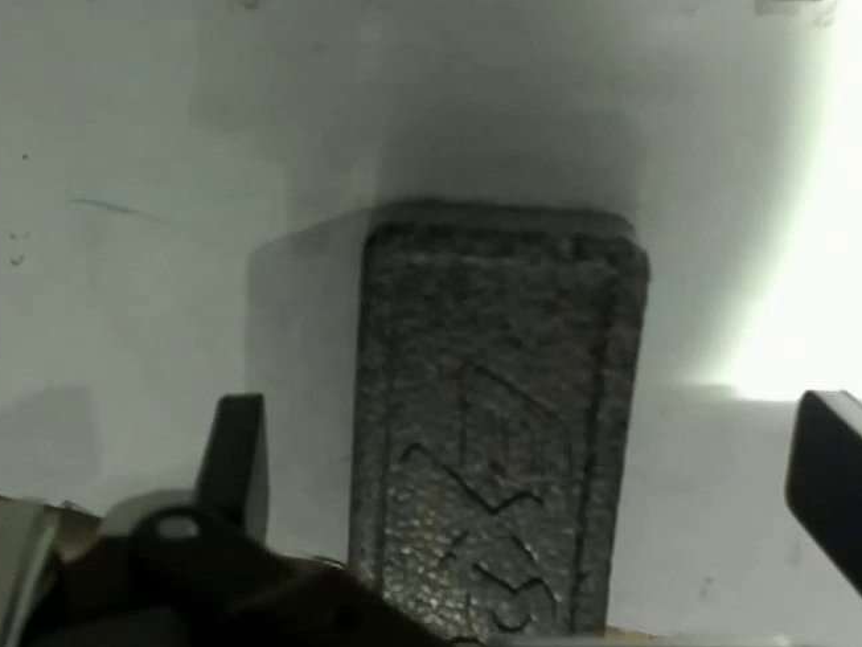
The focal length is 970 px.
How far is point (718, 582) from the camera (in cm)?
20.2
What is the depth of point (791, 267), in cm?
18.7
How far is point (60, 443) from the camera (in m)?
0.217
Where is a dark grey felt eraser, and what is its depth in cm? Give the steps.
Position in the image: (504, 289)
Endpoints: (354, 416), (627, 433)
Size in the image = sqrt((627 - 354)**2 + (433 - 416)**2) = 274 px
Actual size ~ 4.9 cm
Depth = focal length * actual size / size in the image = 970 * 4.9 / 274 = 17.3 cm
